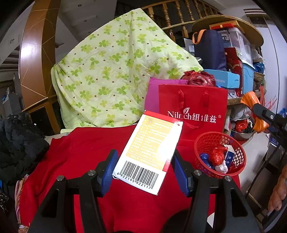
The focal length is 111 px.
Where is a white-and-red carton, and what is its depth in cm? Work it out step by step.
Pixel: (149, 152)
Edge pixels: (128, 141), (171, 160)
Size in pixels = sqrt((171 - 128)^2 + (160 - 141)^2) = 47 px
Actual size: about 4.6 cm
Depth = focal length * actual size / size in pixels = 111 * 4.6 / 47 = 10.9 cm
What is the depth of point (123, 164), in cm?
9.7
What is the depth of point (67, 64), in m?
0.894
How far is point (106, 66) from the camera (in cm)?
102.9
